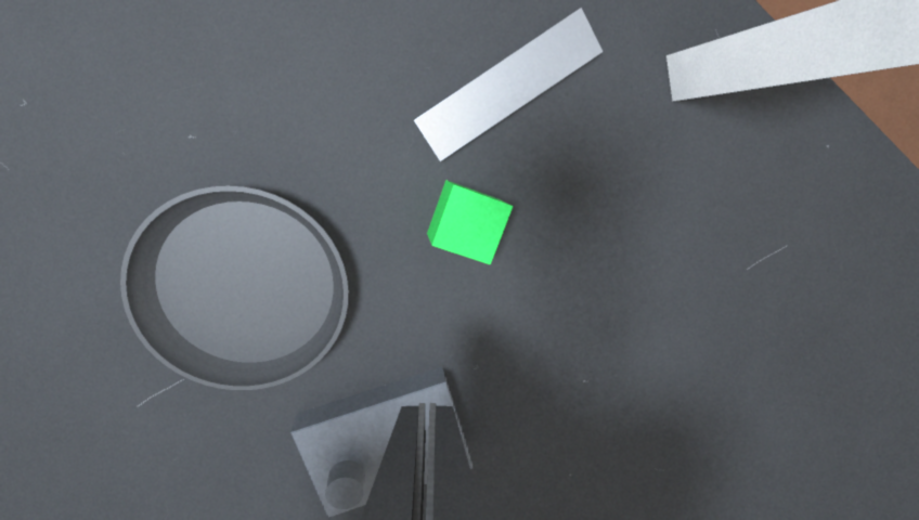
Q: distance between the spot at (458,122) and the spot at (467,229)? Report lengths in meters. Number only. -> 0.042
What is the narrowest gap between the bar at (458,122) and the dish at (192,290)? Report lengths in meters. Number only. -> 0.051
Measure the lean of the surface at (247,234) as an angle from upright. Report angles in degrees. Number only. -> 90
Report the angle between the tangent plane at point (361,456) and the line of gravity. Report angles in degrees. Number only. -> 89
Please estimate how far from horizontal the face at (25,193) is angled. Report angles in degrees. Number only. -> 0
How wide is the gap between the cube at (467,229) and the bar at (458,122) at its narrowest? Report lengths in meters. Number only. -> 0.008
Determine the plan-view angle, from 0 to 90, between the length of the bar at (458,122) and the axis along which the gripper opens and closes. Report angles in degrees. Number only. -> 34
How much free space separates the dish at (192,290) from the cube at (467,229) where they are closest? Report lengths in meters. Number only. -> 0.034
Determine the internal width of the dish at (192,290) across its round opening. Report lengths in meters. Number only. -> 0.076
